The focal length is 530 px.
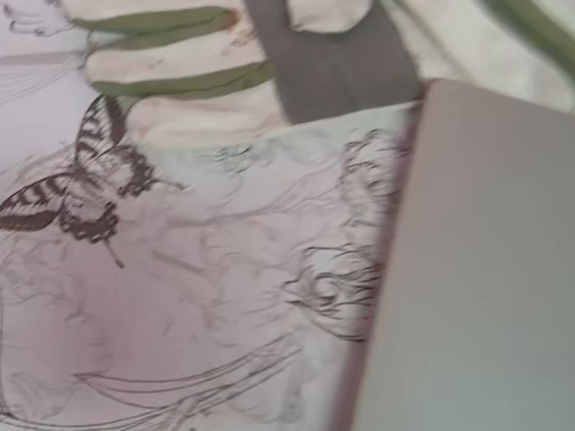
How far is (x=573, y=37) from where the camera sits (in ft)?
0.957

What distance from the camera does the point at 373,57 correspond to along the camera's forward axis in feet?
0.934

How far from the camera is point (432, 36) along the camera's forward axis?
28.8 cm

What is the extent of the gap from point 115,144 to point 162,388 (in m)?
0.109

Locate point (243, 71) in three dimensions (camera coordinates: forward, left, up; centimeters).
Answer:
(26.8, 2.4, 6.8)

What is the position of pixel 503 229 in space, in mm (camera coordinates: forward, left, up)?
(268, -87, -5)

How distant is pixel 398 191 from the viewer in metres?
0.267

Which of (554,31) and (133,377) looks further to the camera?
(554,31)

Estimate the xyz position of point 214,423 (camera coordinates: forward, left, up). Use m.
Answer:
(0.214, 0.031, -0.076)

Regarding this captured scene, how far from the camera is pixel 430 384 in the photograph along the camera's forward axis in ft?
0.776

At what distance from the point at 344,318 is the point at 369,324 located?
1.0cm

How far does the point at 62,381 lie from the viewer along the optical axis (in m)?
0.206

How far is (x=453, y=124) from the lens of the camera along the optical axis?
28.3 cm

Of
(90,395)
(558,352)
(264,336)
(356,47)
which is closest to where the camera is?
(90,395)

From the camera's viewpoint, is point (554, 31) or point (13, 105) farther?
point (554, 31)

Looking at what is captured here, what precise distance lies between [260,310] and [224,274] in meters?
0.021

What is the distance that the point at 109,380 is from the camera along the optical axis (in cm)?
21.1

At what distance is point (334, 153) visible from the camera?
267 millimetres

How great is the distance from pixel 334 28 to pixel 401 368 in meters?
0.155

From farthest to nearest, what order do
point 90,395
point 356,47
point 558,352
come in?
point 356,47, point 558,352, point 90,395

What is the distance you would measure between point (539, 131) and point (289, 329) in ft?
0.490

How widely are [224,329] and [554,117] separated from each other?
0.604 feet
